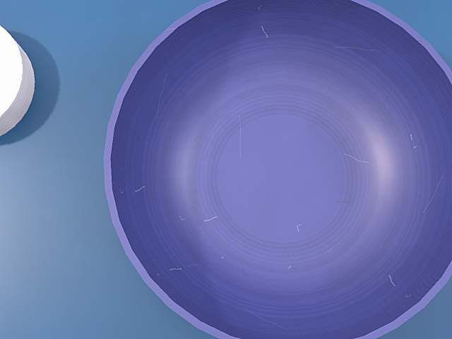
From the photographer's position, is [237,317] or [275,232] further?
[275,232]

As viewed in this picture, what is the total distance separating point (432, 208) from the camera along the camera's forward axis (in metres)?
0.263

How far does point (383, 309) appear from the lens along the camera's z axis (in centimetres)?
24.5

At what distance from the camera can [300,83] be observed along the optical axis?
0.965 feet

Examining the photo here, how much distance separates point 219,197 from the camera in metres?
0.287

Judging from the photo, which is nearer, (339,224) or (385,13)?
(385,13)

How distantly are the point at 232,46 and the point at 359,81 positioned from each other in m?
0.066

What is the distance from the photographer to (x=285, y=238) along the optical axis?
283 millimetres

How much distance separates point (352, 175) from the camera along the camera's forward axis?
28.9cm

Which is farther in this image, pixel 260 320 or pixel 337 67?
pixel 337 67

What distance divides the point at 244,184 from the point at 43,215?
0.340 ft

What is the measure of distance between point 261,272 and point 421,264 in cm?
7.4

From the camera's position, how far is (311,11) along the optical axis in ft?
0.887

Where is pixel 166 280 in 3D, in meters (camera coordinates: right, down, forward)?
(-0.026, 0.048, 0.246)

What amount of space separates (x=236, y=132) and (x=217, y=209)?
0.135 feet

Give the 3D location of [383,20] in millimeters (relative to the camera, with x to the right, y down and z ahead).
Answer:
(72, -68, 258)

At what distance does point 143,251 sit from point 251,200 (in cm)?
6.6

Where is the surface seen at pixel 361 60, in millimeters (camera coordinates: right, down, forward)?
(67, -54, 280)

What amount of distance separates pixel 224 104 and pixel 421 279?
0.417ft

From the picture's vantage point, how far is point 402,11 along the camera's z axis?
0.311 metres

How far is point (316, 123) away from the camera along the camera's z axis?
29.4cm
